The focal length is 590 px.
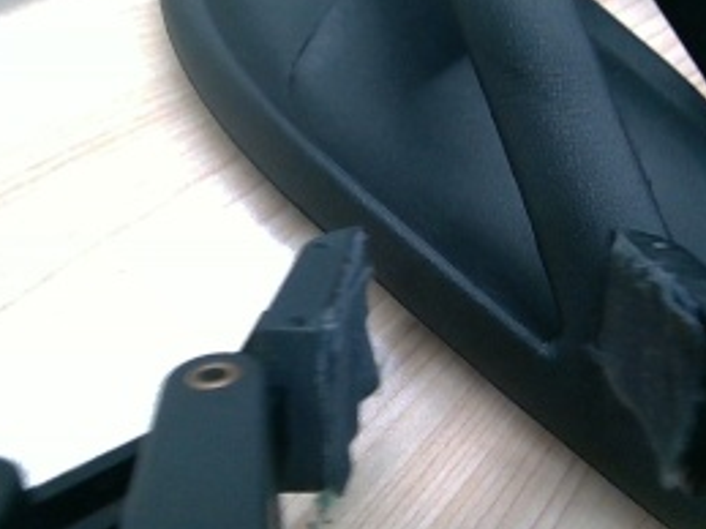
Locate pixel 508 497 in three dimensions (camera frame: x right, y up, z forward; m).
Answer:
(0.036, -0.054, 0.133)

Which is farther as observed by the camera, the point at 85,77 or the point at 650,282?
the point at 85,77

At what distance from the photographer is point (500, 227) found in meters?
0.133

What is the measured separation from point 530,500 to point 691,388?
0.075 metres

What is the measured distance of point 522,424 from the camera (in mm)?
141

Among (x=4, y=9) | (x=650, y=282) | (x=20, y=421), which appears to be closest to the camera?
(x=650, y=282)

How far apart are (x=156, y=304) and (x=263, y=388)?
3.08 inches

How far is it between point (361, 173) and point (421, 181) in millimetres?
15

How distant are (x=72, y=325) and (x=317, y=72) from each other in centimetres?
8.4

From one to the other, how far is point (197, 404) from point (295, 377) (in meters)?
0.012

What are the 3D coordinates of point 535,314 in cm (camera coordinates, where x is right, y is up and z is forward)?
(3.9, -1.1, 12.3)

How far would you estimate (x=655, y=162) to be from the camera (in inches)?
5.99

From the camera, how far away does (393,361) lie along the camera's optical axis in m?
0.143

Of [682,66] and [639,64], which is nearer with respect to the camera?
[639,64]

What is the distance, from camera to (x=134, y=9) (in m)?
0.176

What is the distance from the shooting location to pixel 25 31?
0.168m

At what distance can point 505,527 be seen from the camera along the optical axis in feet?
0.429

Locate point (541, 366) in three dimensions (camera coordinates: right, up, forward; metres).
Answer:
(0.040, -0.022, 0.121)

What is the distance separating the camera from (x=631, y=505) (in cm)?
13.5

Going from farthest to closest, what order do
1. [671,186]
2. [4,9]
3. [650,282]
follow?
[4,9], [671,186], [650,282]

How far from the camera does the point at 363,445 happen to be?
0.135 metres

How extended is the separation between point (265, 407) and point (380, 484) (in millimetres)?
71
